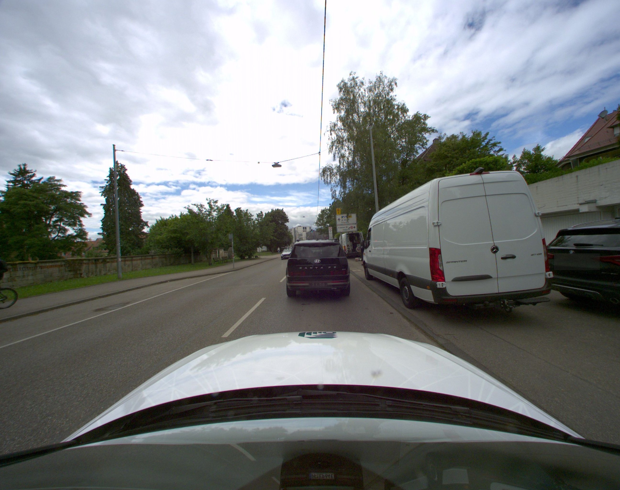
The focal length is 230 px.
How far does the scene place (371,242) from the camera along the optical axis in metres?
8.24

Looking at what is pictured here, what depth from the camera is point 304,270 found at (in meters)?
6.27

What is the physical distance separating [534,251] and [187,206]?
23.7m

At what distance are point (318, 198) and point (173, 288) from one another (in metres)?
16.1

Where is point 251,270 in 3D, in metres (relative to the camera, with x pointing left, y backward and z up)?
(4.92, -18.09, -2.02)

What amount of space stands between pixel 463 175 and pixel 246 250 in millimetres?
31710

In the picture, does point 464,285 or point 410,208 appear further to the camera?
point 410,208

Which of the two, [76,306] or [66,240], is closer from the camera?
[76,306]

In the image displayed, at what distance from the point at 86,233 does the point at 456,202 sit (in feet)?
200

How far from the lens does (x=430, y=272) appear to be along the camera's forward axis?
4.16 metres

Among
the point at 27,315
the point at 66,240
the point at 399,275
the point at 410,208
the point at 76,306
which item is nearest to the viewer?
the point at 410,208

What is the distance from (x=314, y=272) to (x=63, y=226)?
192ft

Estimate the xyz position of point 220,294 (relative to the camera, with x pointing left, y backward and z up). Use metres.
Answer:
(3.13, -7.72, -1.69)

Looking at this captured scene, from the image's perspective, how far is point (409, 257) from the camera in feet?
16.0

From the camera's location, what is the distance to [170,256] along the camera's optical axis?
25.7 m

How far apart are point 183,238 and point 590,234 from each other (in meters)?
27.0

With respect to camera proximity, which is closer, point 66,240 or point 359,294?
point 359,294

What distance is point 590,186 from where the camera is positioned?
25.4ft

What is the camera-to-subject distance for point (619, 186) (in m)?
7.03

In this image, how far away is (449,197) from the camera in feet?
13.2

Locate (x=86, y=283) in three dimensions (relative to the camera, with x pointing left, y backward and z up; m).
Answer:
(12.49, -12.73, -2.15)

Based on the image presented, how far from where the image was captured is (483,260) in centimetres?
389

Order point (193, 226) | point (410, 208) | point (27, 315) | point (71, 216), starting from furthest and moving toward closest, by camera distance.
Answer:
point (71, 216) > point (193, 226) > point (27, 315) > point (410, 208)
